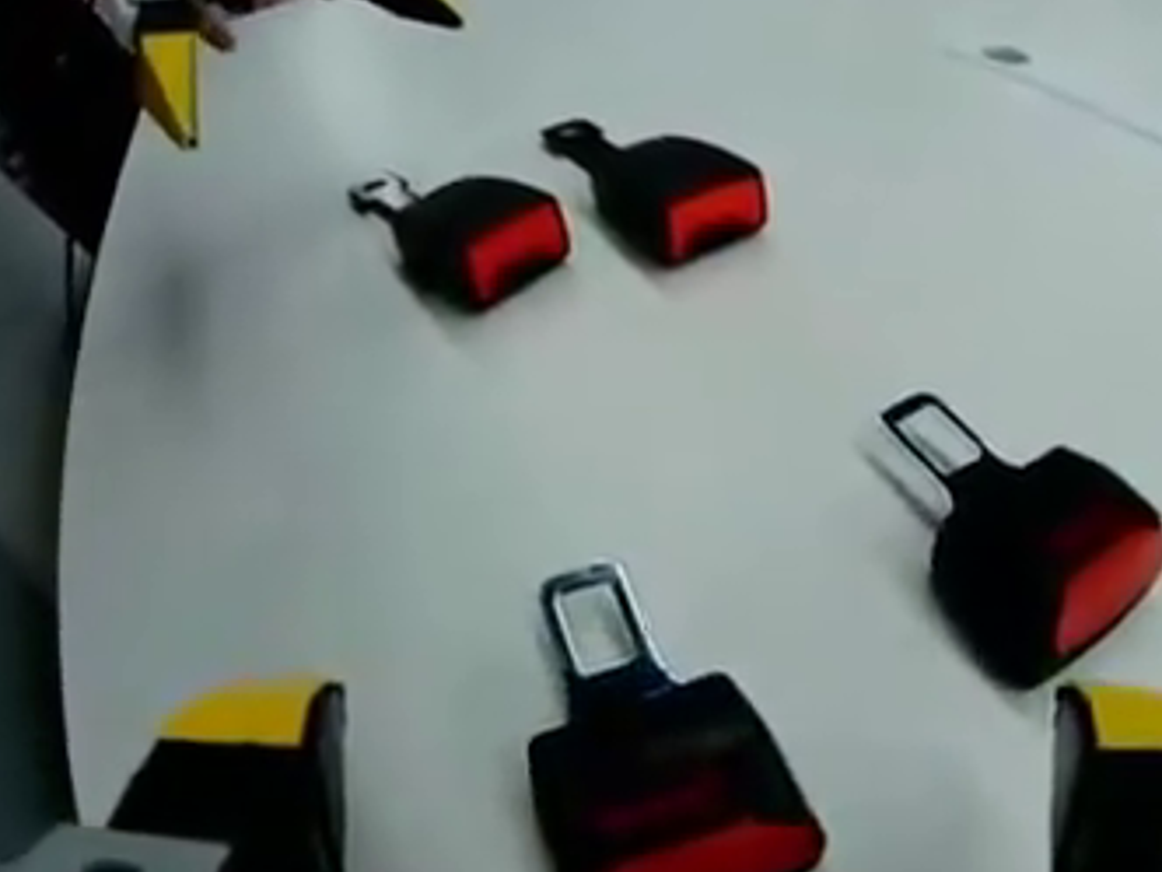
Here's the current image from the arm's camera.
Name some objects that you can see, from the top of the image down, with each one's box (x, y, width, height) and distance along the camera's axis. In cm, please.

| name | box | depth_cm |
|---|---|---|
| black red seatbelt buckle | [542, 119, 228, 147] | 26.6 |
| black red seatbelt buckle | [350, 175, 220, 137] | 26.0 |

